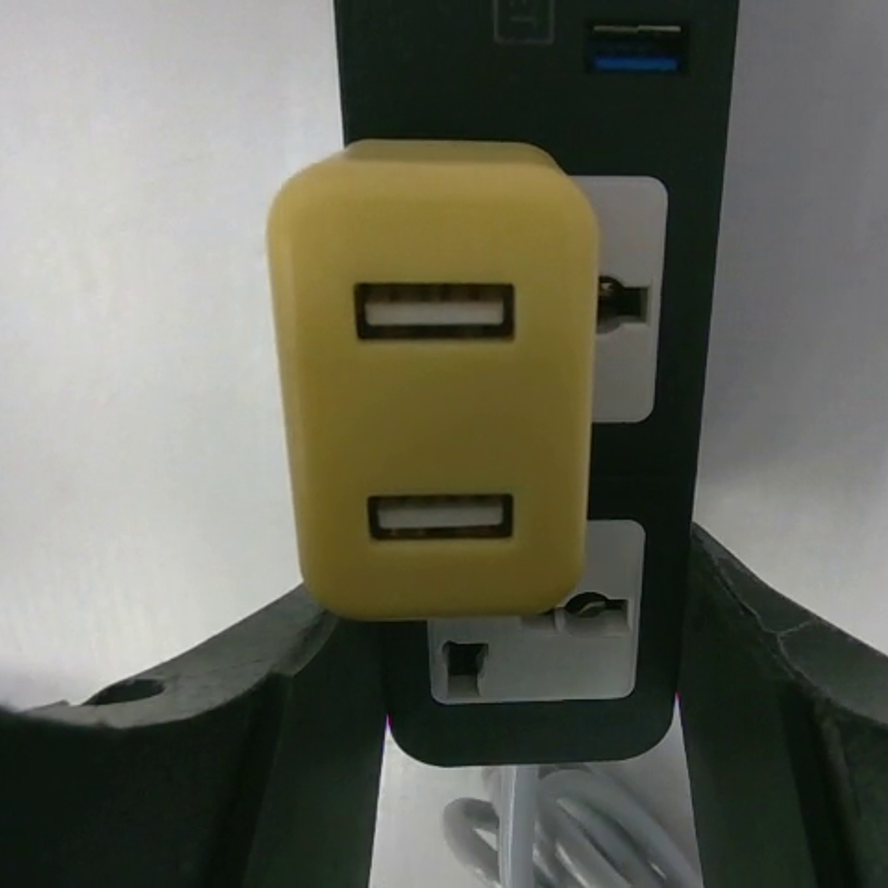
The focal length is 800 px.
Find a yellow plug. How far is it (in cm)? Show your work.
Pixel: (430, 232)
Edge pixels: (283, 380), (591, 380)
Apparent span = 591 - 283 = 308 px
Actual span ~ 3.1 cm
Depth = focal length * actual span / apparent span = 800 * 3.1 / 308 = 8.1 cm
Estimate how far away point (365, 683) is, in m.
0.105
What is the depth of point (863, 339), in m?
0.145
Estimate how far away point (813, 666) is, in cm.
8.1
